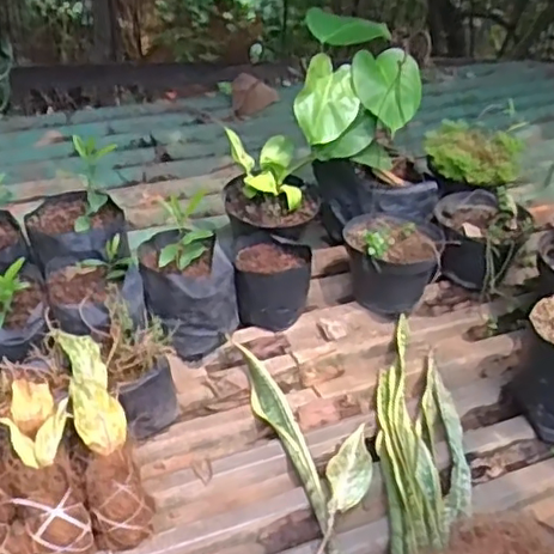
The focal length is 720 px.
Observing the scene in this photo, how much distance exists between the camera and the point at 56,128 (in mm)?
1719

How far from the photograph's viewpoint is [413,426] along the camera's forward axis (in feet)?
3.380

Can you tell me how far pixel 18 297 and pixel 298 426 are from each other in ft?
1.476

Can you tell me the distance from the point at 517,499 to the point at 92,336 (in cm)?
61.7

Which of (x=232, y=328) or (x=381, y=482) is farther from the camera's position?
(x=232, y=328)

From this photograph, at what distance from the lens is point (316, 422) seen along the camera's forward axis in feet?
3.522

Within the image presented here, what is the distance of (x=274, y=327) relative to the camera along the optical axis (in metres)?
1.227

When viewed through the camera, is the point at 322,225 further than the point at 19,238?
Yes

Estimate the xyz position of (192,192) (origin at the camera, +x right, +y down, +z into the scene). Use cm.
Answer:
(-17.7, -17.7, 150.2)

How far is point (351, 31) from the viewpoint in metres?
1.281

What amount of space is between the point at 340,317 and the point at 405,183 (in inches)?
11.48

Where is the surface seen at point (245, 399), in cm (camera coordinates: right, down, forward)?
(-4.7, 18.4, 108.6)

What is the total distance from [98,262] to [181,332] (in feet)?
0.543

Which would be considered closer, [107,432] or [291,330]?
[107,432]

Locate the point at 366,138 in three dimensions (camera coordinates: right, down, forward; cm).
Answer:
(15.3, -23.7, 123.4)

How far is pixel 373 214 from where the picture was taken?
4.254 ft

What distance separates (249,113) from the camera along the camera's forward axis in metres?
1.848

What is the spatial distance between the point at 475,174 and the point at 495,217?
8.8 centimetres

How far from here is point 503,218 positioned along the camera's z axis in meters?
1.314

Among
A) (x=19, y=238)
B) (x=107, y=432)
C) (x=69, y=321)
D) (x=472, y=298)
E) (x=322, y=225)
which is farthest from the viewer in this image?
(x=322, y=225)

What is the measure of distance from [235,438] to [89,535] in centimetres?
25.3

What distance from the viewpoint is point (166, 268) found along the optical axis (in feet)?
3.655

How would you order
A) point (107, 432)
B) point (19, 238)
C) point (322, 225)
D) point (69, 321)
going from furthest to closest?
1. point (322, 225)
2. point (19, 238)
3. point (69, 321)
4. point (107, 432)
